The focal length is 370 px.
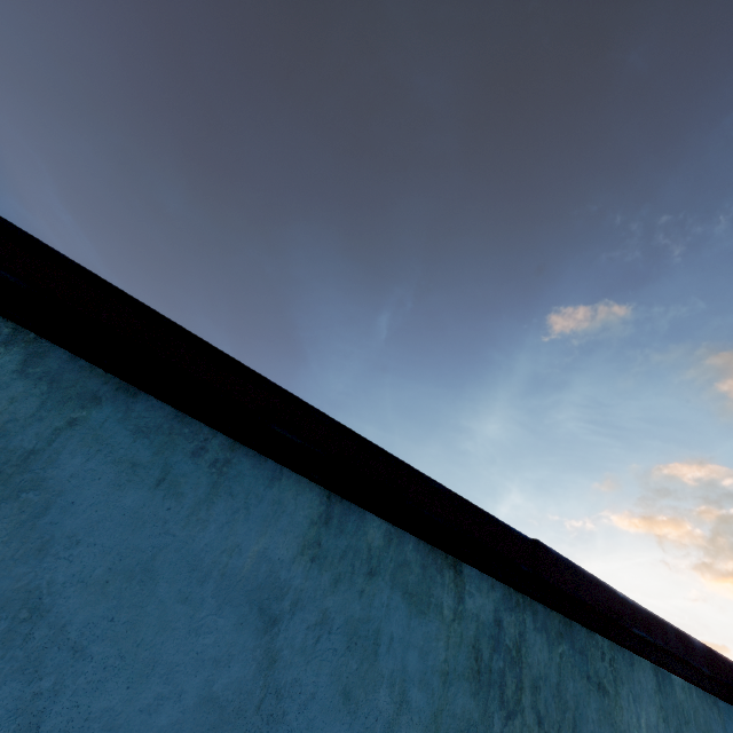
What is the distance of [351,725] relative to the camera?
129 centimetres

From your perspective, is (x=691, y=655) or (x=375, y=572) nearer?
(x=375, y=572)

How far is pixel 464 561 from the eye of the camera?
70.9 inches

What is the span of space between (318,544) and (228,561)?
0.35 metres

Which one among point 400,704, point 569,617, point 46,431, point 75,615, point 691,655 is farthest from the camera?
point 691,655

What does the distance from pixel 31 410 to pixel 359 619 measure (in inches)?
53.5

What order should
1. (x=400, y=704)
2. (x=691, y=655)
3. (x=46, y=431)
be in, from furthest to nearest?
(x=691, y=655) > (x=400, y=704) > (x=46, y=431)

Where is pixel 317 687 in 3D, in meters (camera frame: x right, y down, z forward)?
(-0.17, 1.12, 1.28)

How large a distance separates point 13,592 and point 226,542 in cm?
55

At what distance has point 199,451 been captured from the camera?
1357 mm

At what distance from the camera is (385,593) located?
1538mm

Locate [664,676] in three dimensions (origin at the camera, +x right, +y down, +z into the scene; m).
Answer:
(1.90, 1.97, 2.34)

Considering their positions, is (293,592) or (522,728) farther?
(522,728)

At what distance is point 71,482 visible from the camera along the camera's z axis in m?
1.13

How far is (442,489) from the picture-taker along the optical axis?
1811 mm

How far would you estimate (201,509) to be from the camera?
1289 millimetres

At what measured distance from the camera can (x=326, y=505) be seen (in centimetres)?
154

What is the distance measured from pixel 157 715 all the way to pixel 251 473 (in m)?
0.71

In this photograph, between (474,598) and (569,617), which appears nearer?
(474,598)

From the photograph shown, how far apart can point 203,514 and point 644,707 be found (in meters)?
2.76

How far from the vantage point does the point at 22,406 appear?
113 cm

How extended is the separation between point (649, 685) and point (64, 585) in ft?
10.3

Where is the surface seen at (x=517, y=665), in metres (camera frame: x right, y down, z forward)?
(0.72, 1.44, 1.76)
